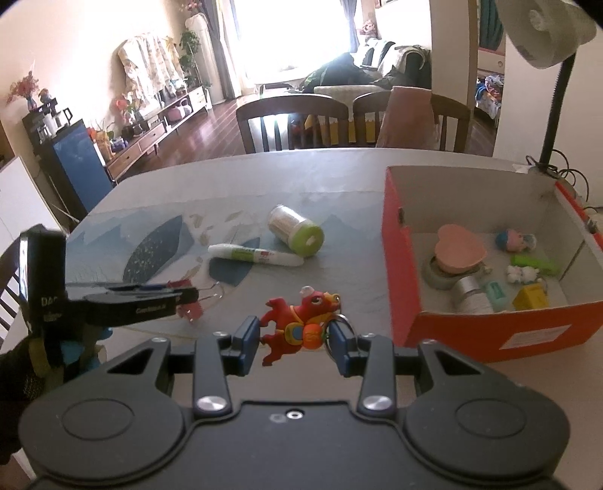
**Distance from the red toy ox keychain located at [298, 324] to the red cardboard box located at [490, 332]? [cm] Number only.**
15.6

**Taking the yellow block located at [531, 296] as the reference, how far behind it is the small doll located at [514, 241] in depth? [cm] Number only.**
6.5

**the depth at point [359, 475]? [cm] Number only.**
3.7

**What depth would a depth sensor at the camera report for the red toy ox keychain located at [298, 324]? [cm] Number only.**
13.2

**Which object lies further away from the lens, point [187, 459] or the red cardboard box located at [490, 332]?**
red cardboard box located at [490, 332]

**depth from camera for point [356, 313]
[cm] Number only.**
29.6

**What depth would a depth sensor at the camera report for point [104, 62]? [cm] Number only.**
197.0

